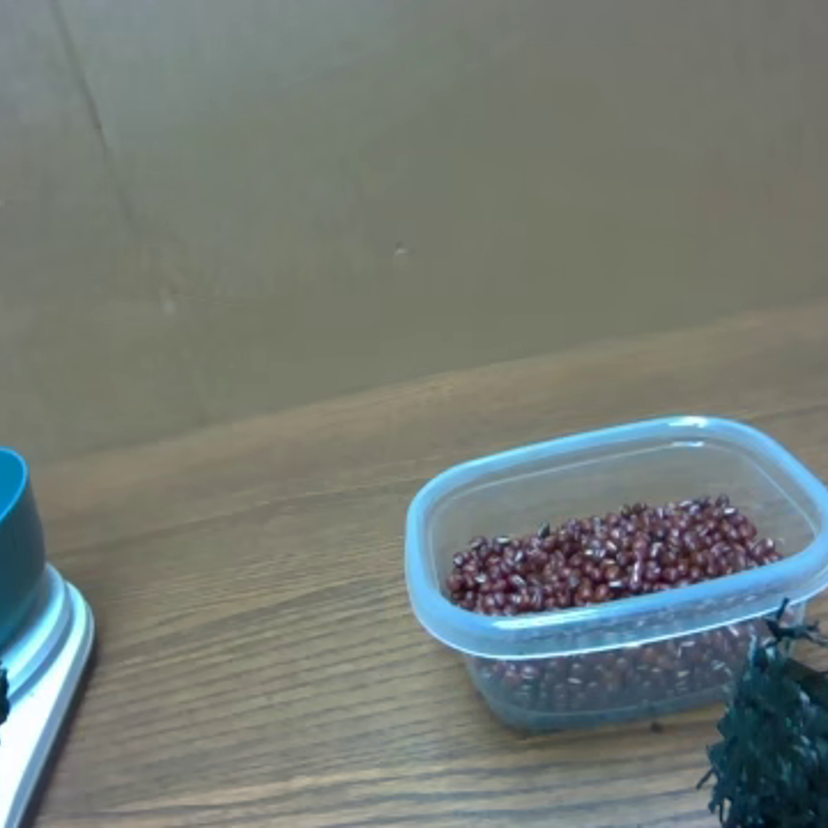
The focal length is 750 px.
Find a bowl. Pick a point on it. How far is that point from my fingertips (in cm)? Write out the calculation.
Where the fingertips would meet: pixel (372, 684), depth ≈ 9.5 cm
Bowl: pixel (638, 656), depth ≈ 26.1 cm
Forward = object depth - fingertip depth = 26.1 - 9.5 = 16.6 cm
Right of the fingertips ≈ 9.3 cm
Down from the fingertips ≈ 5.2 cm
Straight-line distance = √(forward² + right² + down²) = √(16.6² + 9.3² + 5.2²) = 19.7 cm
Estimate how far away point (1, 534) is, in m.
0.341
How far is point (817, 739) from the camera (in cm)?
8.0
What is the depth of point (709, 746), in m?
0.272
